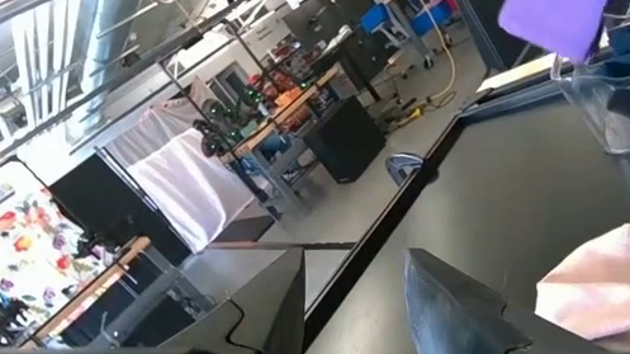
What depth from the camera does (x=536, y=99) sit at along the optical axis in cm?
69.0

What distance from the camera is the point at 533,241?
0.419 metres

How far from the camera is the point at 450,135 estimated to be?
2.542 ft

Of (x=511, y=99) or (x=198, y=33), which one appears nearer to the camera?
(x=511, y=99)

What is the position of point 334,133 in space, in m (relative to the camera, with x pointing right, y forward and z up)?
(0.193, 4.190, 0.432)

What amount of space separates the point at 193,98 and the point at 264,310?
4.895 metres

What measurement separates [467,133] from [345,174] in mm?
3493

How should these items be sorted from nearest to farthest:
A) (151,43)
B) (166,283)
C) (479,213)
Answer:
(479,213)
(166,283)
(151,43)

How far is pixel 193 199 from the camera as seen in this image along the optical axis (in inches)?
183.61

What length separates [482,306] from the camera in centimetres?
7.1

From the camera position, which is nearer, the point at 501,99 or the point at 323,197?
the point at 501,99

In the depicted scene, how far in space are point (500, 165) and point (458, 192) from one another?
0.070 meters

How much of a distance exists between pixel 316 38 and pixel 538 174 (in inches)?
196.12

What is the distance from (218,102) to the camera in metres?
4.569

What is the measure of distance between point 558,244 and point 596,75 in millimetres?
177

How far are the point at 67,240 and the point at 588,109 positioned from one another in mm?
4329

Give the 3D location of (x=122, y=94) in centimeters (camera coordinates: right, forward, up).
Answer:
(-232.4, 502.9, 99.0)

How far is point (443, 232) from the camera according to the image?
0.541 m

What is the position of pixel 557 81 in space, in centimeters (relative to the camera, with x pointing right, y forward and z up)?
(27.0, 45.5, 10.6)

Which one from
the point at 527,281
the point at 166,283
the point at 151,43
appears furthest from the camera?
the point at 151,43

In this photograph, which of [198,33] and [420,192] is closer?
[420,192]

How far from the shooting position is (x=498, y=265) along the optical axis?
16.54 inches

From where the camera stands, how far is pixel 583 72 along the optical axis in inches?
16.67
